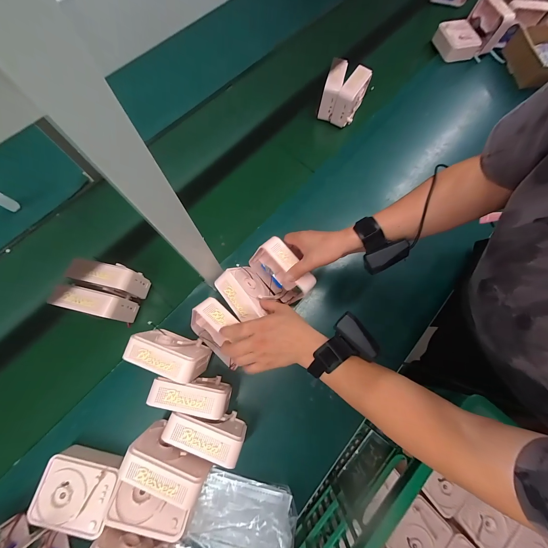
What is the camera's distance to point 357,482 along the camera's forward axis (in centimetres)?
48.6

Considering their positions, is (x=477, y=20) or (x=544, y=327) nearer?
(x=544, y=327)

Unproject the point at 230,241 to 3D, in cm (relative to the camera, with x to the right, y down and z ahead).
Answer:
(-10.8, -8.0, 57.9)

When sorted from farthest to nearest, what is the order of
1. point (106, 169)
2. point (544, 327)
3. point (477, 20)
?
point (477, 20) > point (544, 327) > point (106, 169)

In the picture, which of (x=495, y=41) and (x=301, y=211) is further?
(x=495, y=41)

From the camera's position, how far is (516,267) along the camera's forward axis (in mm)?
262

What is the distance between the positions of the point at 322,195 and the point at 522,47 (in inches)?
31.78

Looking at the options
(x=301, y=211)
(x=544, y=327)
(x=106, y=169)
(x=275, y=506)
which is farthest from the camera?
(x=301, y=211)

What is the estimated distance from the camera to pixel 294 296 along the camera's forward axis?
19.87 inches

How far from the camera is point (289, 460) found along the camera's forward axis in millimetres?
442

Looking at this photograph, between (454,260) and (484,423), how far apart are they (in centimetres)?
41.0

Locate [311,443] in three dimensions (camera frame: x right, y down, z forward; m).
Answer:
(0.071, 0.324, 0.449)

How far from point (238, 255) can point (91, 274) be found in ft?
0.945

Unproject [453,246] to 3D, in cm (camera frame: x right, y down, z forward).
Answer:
(42.4, -6.6, 55.4)

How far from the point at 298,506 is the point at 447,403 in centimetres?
32.4

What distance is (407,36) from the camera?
2.657 ft

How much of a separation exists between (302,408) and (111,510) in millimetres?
335

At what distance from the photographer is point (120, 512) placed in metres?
0.357

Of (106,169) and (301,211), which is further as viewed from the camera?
(301,211)

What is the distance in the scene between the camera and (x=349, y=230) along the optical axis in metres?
0.395

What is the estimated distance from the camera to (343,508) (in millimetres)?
462

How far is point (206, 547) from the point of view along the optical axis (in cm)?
38.1

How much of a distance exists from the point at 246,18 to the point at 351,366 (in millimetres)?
412
